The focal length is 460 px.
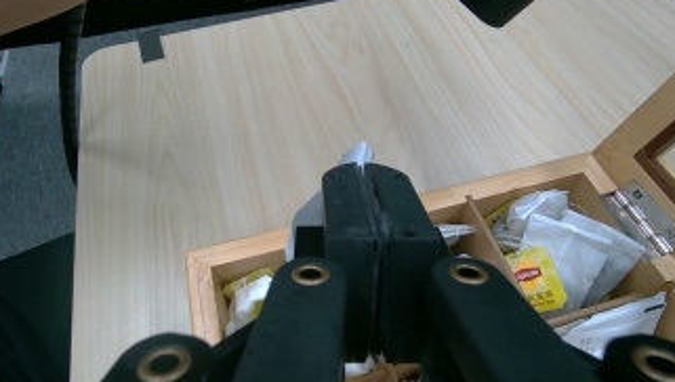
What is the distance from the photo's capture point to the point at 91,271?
0.301m

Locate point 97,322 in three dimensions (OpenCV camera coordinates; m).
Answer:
(-0.150, 0.082, 0.282)

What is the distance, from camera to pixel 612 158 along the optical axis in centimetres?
25.2

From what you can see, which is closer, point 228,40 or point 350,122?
point 350,122

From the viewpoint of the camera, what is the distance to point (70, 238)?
1.274 feet

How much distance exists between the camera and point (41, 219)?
1036 millimetres

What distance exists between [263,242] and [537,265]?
137 mm

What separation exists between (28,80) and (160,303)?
4.399 feet

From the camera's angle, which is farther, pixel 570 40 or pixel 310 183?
pixel 570 40

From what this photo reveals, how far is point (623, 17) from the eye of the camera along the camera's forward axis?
0.451m

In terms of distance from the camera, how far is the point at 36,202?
41.81 inches

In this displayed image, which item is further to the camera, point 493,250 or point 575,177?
point 575,177

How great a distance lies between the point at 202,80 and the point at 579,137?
31.9 cm

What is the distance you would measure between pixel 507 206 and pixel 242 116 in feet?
0.737

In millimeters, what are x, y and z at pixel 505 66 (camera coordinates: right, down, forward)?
(151, -113, 411)

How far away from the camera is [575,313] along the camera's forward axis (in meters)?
0.211

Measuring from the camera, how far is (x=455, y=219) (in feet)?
0.814

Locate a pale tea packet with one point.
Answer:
(312, 213)
